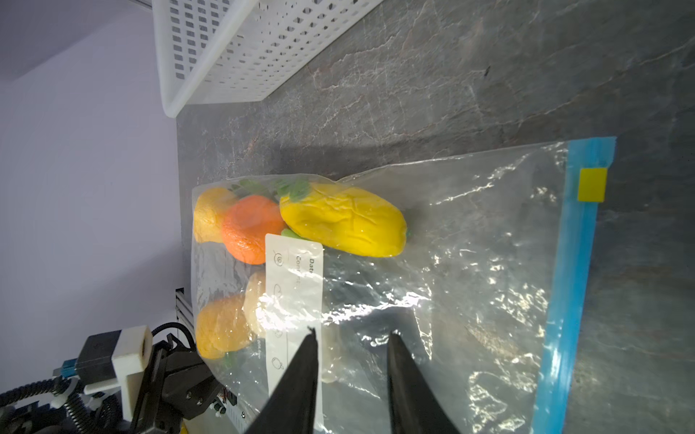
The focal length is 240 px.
Question: Kindly provide the distance between the zipper @ column 568, row 281 and the yellow slider @ column 592, row 185.
Answer: 1.9 inches.

Question: What's the span of the yellow slider @ column 592, row 185 along its longest direction?
Answer: 0.6 inches.

Question: What distance is the yellow slider @ column 592, row 185 from the camera at?
Answer: 4.7 inches.

